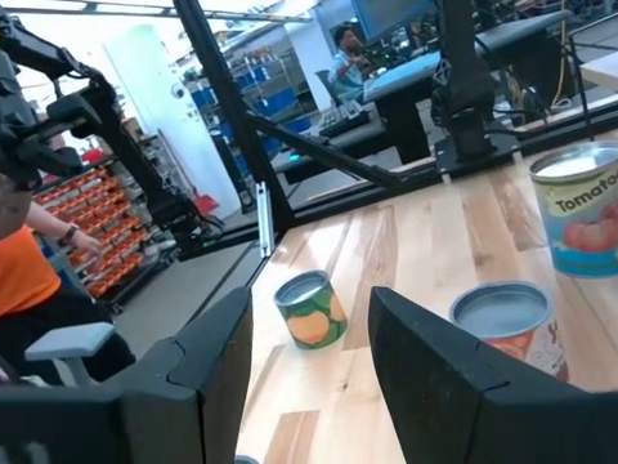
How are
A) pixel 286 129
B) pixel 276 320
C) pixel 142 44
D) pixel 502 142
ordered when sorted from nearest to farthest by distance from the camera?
pixel 276 320, pixel 502 142, pixel 286 129, pixel 142 44

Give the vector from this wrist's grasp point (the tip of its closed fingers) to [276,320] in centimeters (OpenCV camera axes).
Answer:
(-4.4, 9.2, 41.7)

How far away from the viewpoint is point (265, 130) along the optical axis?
796 millimetres

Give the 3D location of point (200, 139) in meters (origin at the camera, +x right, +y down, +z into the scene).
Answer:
(-1.149, -0.967, 4.324)

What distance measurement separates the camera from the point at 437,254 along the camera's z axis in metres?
0.518

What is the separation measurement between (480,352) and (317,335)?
37.2 cm

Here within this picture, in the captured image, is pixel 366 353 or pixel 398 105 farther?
pixel 398 105

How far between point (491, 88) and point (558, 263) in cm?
34.7

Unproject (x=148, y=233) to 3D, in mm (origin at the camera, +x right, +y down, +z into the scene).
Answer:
(-1586, 18, 4008)

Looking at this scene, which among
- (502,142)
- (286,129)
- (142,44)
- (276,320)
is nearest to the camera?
(276,320)

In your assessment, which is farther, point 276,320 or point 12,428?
point 276,320

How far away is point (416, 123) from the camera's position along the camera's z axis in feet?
3.735

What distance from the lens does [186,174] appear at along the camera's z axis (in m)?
4.367

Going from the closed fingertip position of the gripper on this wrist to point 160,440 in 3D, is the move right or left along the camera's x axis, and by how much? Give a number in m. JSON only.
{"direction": "left", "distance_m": 0.017}

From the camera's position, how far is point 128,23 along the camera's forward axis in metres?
4.045

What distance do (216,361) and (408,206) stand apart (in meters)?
0.657

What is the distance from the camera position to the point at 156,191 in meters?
0.846

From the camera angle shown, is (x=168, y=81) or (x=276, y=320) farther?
(x=168, y=81)

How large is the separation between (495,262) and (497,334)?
0.658 feet

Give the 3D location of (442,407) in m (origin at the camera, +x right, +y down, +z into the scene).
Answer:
(0.022, 0.029, 0.070)

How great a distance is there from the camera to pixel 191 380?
2.36 inches

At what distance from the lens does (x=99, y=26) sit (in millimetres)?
3924

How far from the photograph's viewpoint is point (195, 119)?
4.261 m

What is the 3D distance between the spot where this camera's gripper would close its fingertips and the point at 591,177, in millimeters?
321

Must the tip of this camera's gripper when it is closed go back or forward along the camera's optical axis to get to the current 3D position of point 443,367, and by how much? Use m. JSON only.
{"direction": "back", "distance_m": 0.040}

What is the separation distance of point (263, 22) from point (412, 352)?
4659 millimetres

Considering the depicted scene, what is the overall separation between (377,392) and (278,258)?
398mm
